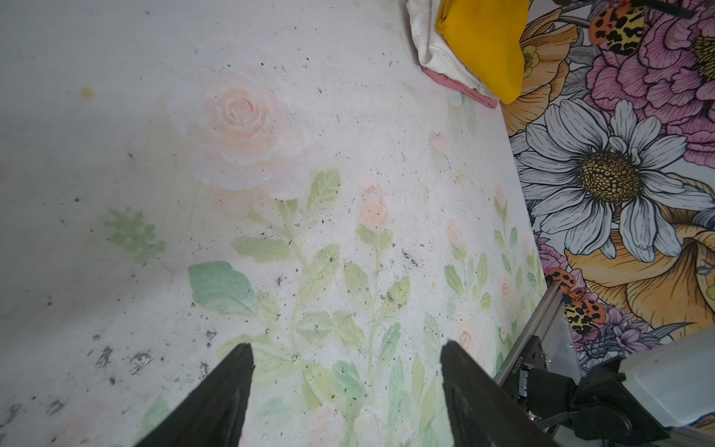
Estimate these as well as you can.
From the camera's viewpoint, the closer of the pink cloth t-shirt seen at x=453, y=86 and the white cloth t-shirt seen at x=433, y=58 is the white cloth t-shirt.
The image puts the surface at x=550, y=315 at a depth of 54.5 cm.
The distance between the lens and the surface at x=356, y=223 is 25.8 cm.
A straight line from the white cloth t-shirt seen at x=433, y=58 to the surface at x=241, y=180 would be 31.2 cm long.
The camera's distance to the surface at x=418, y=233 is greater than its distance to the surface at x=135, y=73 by 15.1 cm.
